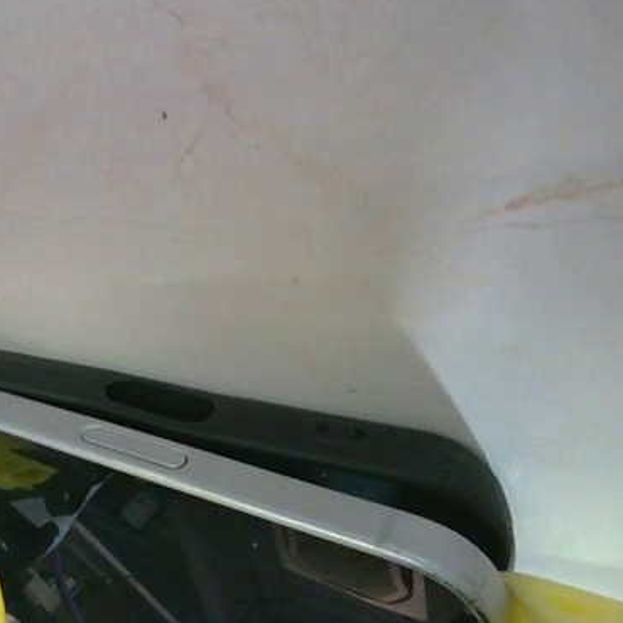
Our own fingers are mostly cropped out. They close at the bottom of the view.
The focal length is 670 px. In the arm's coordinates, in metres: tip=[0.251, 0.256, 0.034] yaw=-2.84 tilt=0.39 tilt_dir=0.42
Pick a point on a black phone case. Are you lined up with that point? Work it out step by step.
Black phone case: pixel (341, 453)
Going straight down, the gripper lands at: (250, 585)
Offset right in the picture ≈ 0.010 m
Offset up in the picture ≈ 0.021 m
Picture right, in the arm's axes = (cos(yaw), sin(yaw)) = (cos(-2.84), sin(-2.84)) = (-0.955, -0.297)
Picture up, in the arm's axes = (-sin(yaw), cos(yaw)) = (0.297, -0.955)
Move = offset right × picture right + offset up × picture up = 0.010 × (-0.955, -0.297) + 0.021 × (0.297, -0.955) = (-0.003, -0.023) m
Goal = tip + move = (0.251, 0.256) + (-0.003, -0.023) = (0.248, 0.233) m
Distance to move = √((-0.003)² + (-0.023)²) = 0.023 m
Lined up (within 0.02 m)? 0.023 ≥ 0.02, so no
